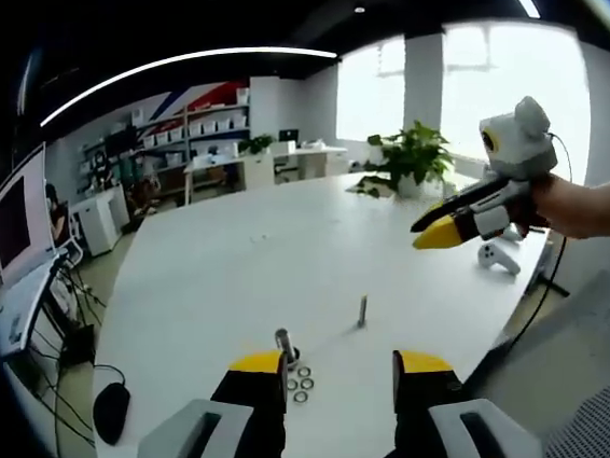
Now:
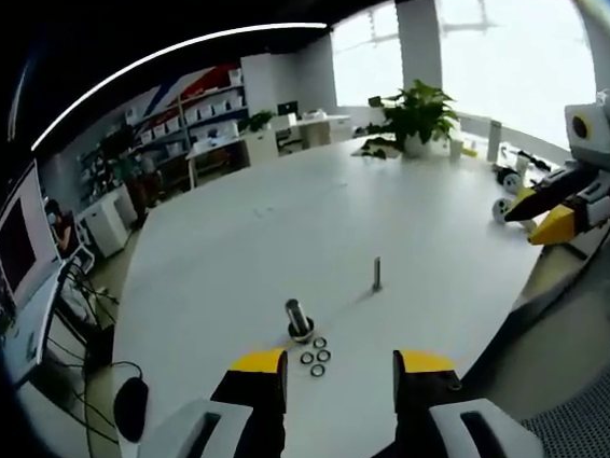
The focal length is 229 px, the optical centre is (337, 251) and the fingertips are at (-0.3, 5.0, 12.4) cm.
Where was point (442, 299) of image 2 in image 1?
[425, 336]
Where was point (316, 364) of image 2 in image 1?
[299, 391]
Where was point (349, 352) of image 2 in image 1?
[334, 382]
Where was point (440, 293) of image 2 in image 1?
[423, 331]
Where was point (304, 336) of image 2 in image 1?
[290, 364]
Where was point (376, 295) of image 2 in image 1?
[361, 331]
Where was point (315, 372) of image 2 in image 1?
[298, 398]
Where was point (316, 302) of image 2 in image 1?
[303, 332]
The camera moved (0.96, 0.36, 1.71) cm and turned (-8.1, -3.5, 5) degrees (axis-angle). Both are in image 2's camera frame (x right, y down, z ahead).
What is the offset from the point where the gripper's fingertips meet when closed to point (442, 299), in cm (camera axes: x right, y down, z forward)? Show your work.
Match in image 1: (425, 336)
Lens distortion: too large to triangulate
Depth by eye ≈ 31.9 cm
Right of the camera ≈ 16.1 cm
Down from the camera ≈ 7.3 cm
From the fingertips = (right, down, depth) − fingertips = (16.1, 7.3, 31.9) − (-0.3, 5.0, 12.4) = (16.4, 2.3, 19.5) cm
Would the fingertips close on that exact spot? no
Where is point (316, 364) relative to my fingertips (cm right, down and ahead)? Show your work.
Match in image 1: (299, 391)
Lens distortion: too large to triangulate
Depth by eye ≈ 25.9 cm
Right of the camera ≈ -2.6 cm
Down from the camera ≈ 14.1 cm
From the fingertips = (right, down, depth) − fingertips = (-2.6, 14.1, 25.9) − (-0.3, 5.0, 12.4) = (-2.3, 9.1, 13.5) cm
Would the fingertips close on that exact spot? no
